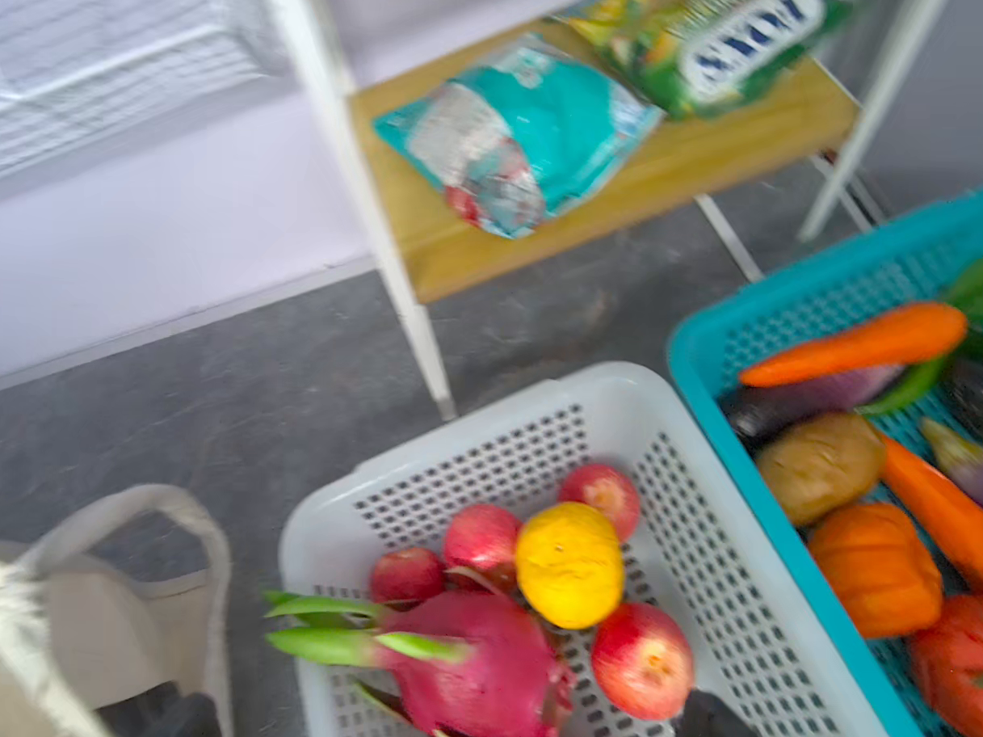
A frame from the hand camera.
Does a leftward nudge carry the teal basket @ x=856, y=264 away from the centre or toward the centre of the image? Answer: Toward the centre
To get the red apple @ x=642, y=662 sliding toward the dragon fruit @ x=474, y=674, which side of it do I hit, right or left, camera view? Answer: Right
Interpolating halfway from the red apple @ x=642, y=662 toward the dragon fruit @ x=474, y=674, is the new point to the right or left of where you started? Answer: Left
